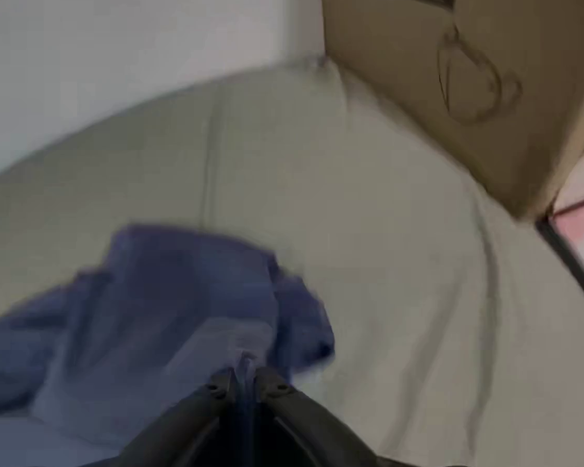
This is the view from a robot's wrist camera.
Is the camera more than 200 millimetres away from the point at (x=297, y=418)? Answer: no
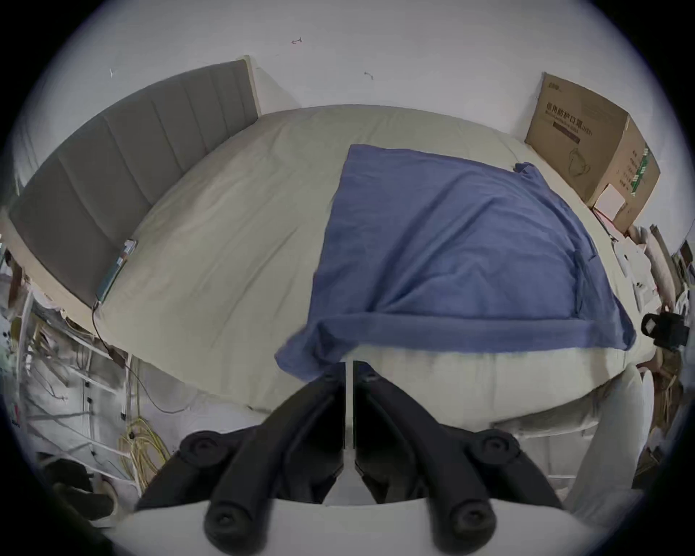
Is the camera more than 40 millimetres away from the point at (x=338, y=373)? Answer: yes
